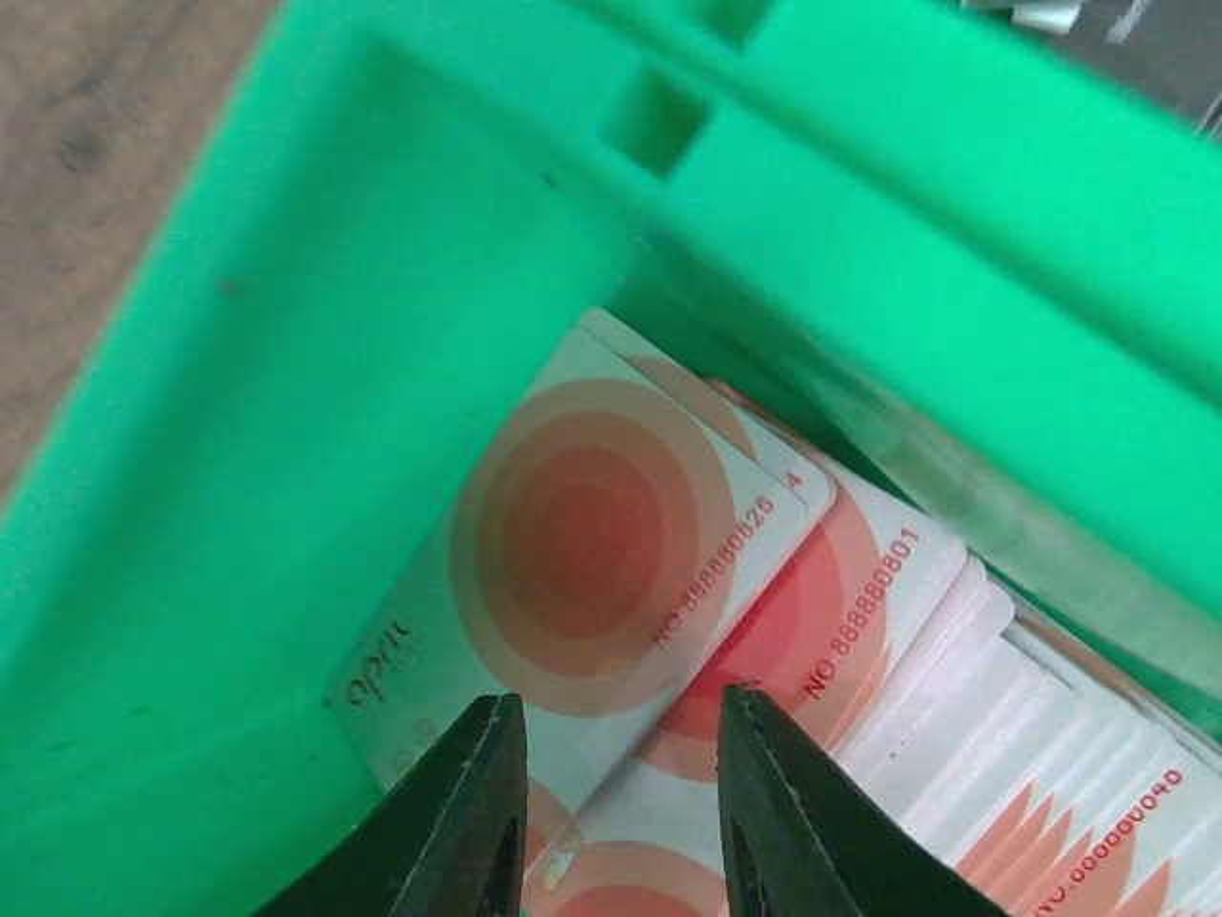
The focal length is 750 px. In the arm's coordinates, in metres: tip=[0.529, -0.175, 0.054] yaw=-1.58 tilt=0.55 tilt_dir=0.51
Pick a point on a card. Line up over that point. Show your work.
Card: pixel (613, 535)
Going straight down, the gripper lands at: (656, 703)
Gap right in the picture ≈ -0.007 m
Gap up in the picture ≈ 0.025 m
Picture right, in the arm's axes = (cos(yaw), sin(yaw)) = (cos(-1.58), sin(-1.58)) = (-0.009, -1.000)
Picture up, in the arm's axes = (-sin(yaw), cos(yaw)) = (1.000, -0.009)
Move = gap right * picture right + gap up * picture up = -0.007 * (-0.009, -1.000) + 0.025 * (1.000, -0.009) = (0.025, 0.007) m
New position = tip + move = (0.529, -0.175) + (0.025, 0.007) = (0.554, -0.168) m
Distance to move = sqrt(0.025^2 + 0.007^2) = 0.026 m
Lined up before the move (within 0.02 m)? 0.026 >= 0.02, so no
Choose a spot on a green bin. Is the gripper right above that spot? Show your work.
Green bin: pixel (888, 220)
Going straight down, the gripper lands at: (656, 703)
Gap right in the picture ≈ 0.031 m
Gap up in the picture ≈ 0.049 m
Picture right, in the arm's axes = (cos(yaw), sin(yaw)) = (cos(-1.58), sin(-1.58)) = (-0.009, -1.000)
Picture up, in the arm's axes = (-sin(yaw), cos(yaw)) = (1.000, -0.009)
Move = gap right * picture right + gap up * picture up = 0.031 * (-0.009, -1.000) + 0.049 * (1.000, -0.009) = (0.049, -0.031) m
New position = tip + move = (0.529, -0.175) + (0.049, -0.031) = (0.578, -0.206) m
Distance to move = sqrt(0.049^2 + (-0.031)^2) = 0.058 m
Lined up (within 0.02 m)? 0.058 >= 0.02, so no
